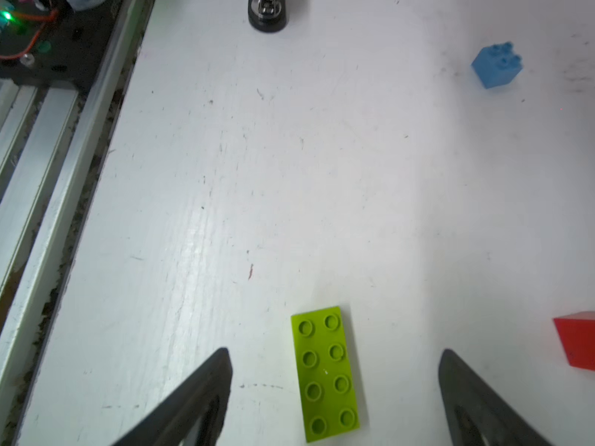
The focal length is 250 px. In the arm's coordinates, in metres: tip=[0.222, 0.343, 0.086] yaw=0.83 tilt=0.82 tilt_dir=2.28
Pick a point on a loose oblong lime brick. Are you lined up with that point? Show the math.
Loose oblong lime brick: at (326, 372)
Where the gripper would land, going straight down: (316, 345)
Gap right in the picture ≈ 0.006 m
Gap up in the picture ≈ -0.014 m
Picture right, in the arm's axes = (cos(yaw), sin(yaw)) = (cos(0.83), sin(0.83)) = (0.675, 0.738)
Picture up, in the arm's axes = (-sin(yaw), cos(yaw)) = (-0.738, 0.675)
Move = gap right × picture right + gap up × picture up = 0.006 × (0.675, 0.738) + (-0.014) × (-0.738, 0.675) = (0.014, -0.005) m
Goal = tip + move = (0.222, 0.343) + (0.014, -0.005) = (0.236, 0.338) m
Length of the move = √(0.014² + (-0.005)²) = 0.015 m
Lined up (within 0.02 m)? 0.015 < 0.02, so yes
